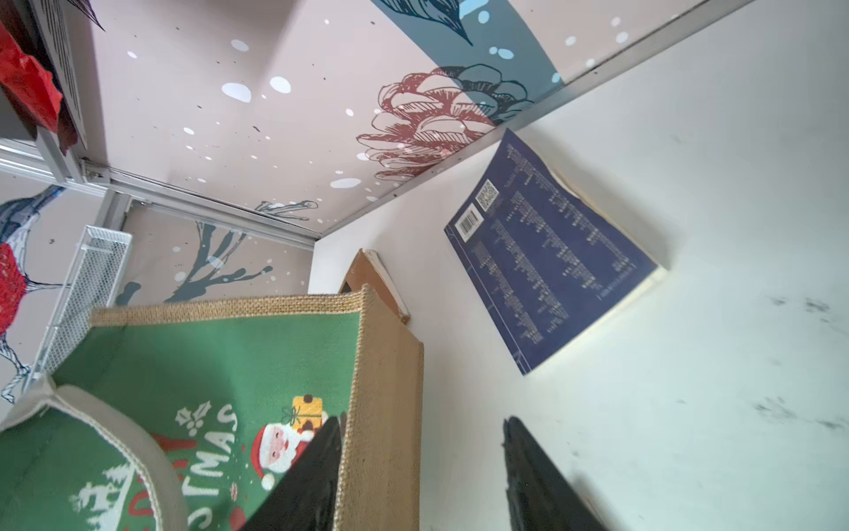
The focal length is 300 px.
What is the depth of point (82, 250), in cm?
48.7
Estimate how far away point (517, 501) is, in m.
0.082
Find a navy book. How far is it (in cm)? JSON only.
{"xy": [552, 266], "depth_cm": 25.1}
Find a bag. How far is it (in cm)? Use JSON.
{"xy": [228, 377], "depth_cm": 21.6}
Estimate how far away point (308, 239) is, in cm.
75.7
